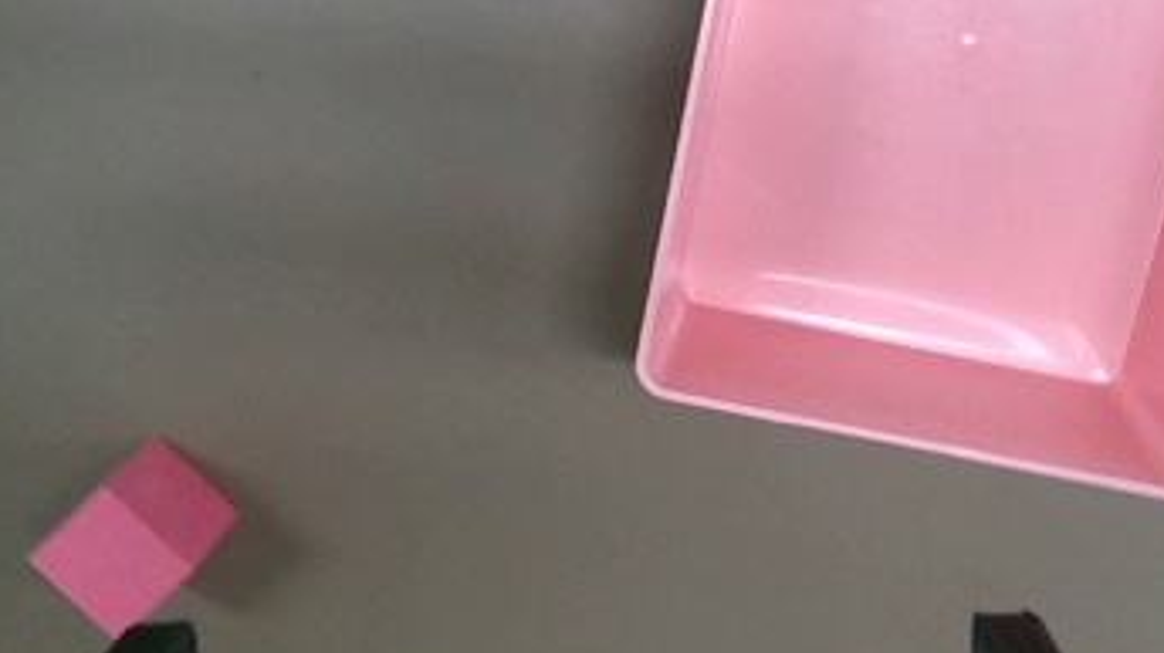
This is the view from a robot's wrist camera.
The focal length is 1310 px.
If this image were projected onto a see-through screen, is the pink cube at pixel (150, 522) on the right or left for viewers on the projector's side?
left
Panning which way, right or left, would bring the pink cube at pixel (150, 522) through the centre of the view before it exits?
left
